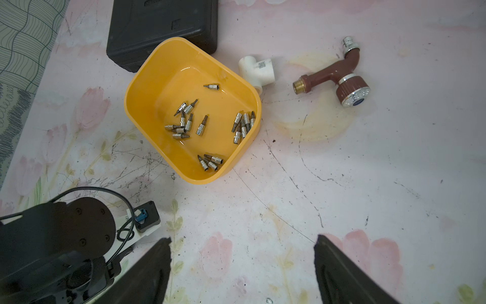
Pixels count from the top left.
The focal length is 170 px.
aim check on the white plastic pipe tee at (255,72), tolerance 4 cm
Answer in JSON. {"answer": false}
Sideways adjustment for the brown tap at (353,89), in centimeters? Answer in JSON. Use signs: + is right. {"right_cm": 15.5}
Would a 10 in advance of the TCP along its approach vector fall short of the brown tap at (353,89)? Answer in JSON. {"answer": false}
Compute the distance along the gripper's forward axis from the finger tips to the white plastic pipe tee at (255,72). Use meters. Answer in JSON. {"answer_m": 0.243}
